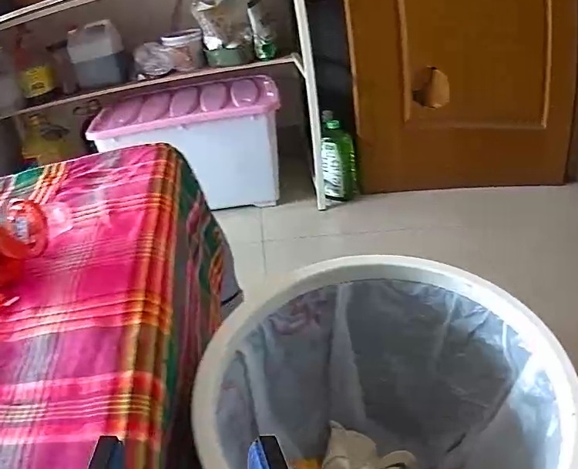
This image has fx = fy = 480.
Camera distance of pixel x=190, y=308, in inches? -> 13.6
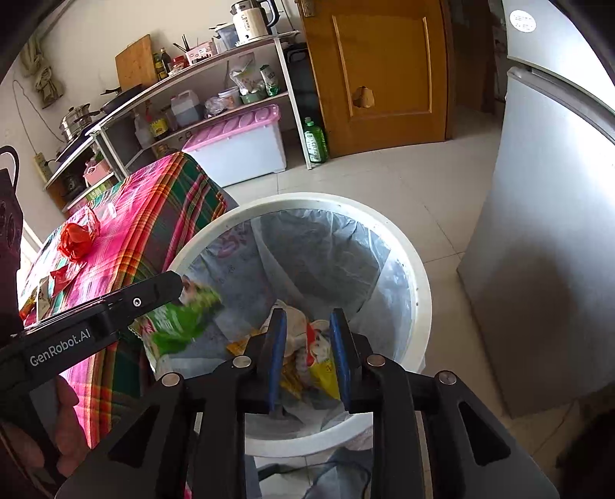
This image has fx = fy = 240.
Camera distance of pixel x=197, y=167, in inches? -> 15.7
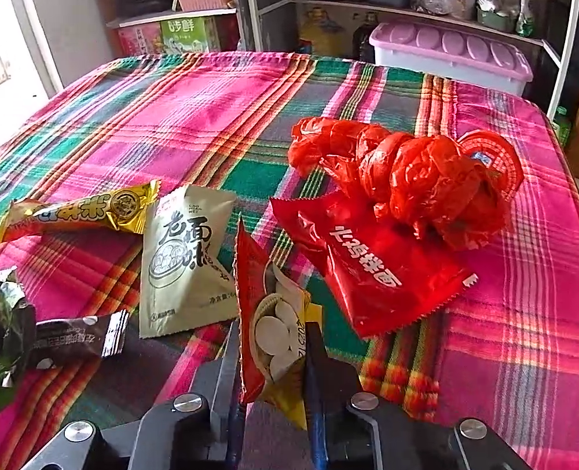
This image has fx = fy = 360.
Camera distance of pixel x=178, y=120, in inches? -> 11.4
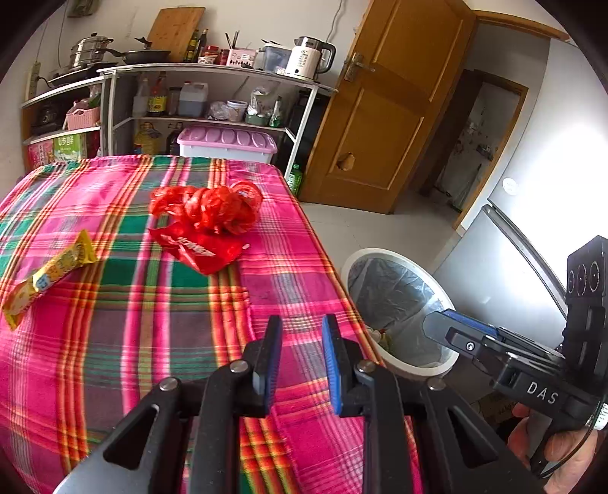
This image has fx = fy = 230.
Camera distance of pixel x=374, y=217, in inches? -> 64.0
